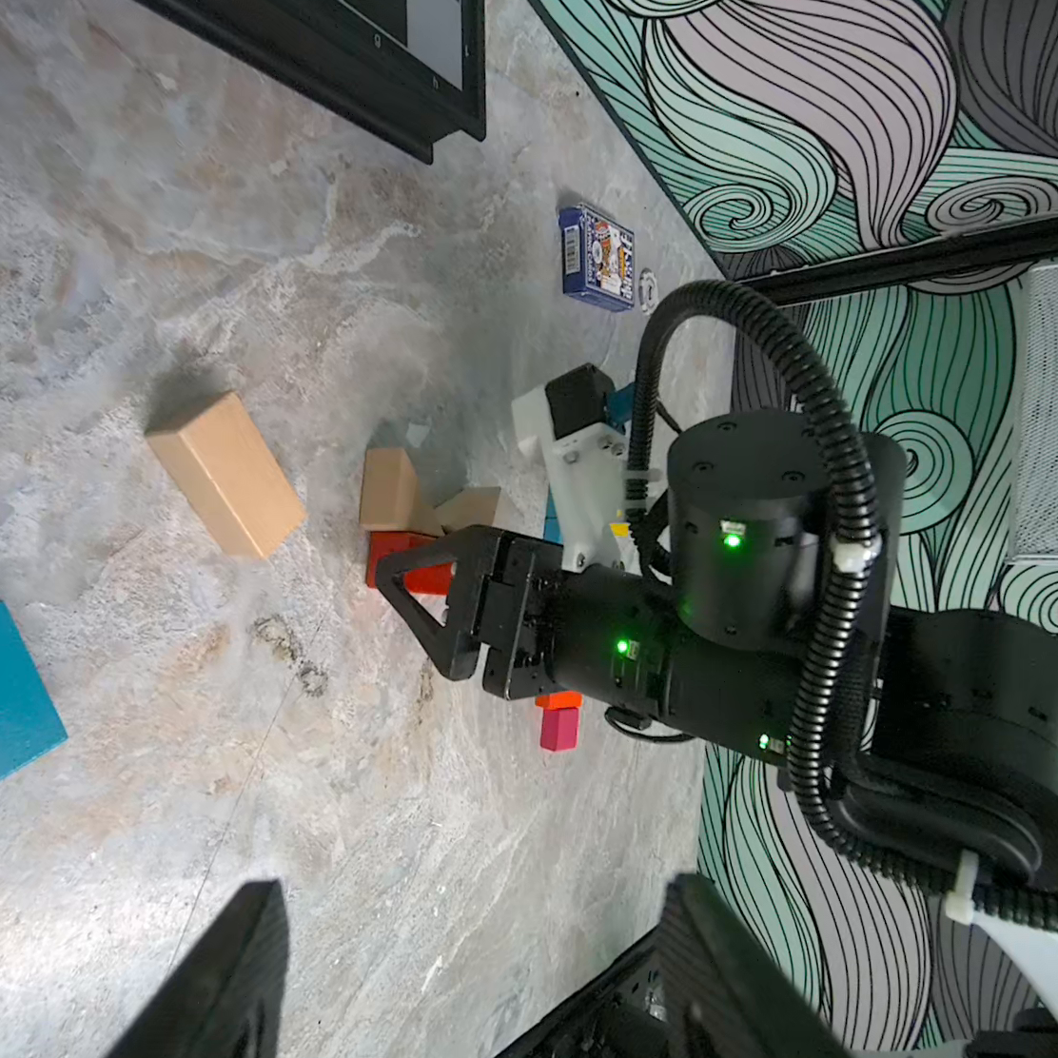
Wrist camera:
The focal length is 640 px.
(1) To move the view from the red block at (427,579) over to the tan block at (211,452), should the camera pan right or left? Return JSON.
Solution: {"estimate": "left"}
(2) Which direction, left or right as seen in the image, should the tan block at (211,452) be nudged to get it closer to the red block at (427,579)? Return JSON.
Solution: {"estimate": "right"}
